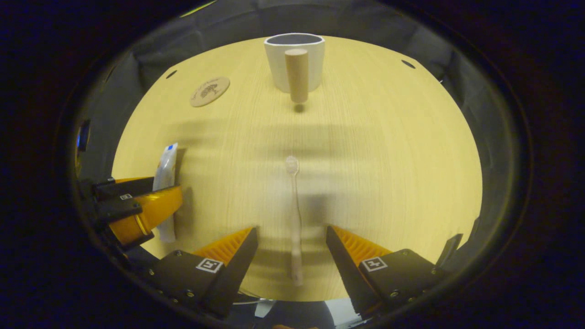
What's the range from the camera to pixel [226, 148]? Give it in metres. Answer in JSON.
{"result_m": 0.17}
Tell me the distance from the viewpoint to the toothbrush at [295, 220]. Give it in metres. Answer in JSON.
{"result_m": 0.15}
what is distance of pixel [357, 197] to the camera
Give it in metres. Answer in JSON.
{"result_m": 0.15}
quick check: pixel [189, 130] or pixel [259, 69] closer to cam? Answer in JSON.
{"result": "pixel [189, 130]"}
